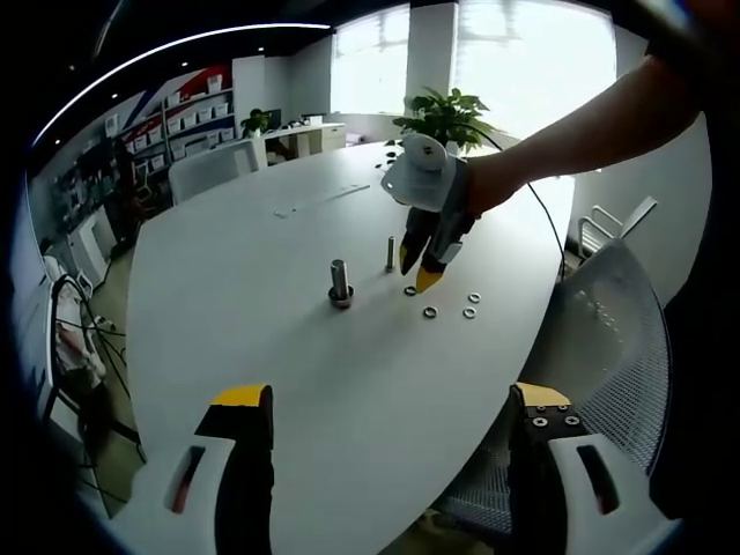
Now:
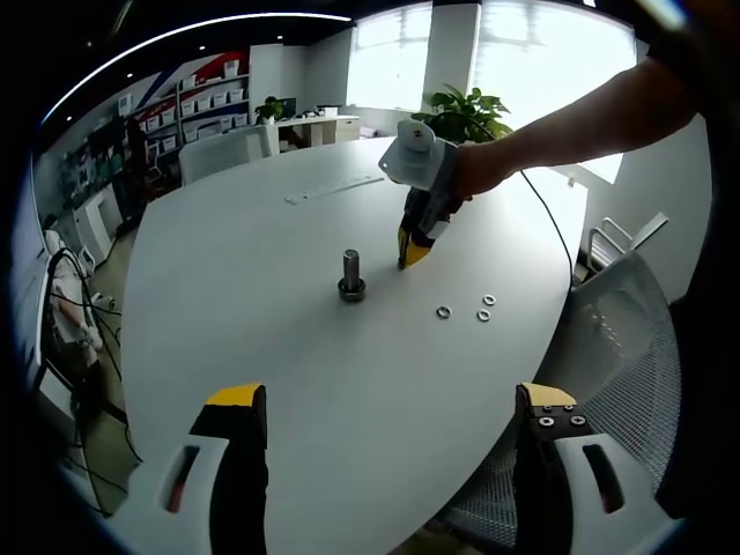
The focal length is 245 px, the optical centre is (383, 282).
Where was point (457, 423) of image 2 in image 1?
[447, 416]
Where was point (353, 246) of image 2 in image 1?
[339, 256]
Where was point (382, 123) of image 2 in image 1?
[367, 128]
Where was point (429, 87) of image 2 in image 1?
[410, 90]
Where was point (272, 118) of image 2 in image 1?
[258, 131]
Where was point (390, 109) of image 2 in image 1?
[374, 114]
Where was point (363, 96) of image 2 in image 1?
[346, 103]
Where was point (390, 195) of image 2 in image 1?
[378, 203]
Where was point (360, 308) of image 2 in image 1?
[350, 314]
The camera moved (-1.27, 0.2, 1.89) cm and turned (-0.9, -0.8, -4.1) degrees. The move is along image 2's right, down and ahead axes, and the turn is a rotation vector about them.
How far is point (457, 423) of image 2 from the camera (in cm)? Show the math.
Match in image 1: (447, 416)
Lens distortion: too large to triangulate
Estimated depth: about 20.4 cm
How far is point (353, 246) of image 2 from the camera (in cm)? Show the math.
Match in image 1: (339, 256)
Lens distortion: small
Corrected for the turn = (339, 256) rotated by (0.9, 0.8, 4.1) degrees = (345, 249)
Shift in x = 345 - 353 = -8 px, too small to triangulate
Estimated depth: about 41.0 cm
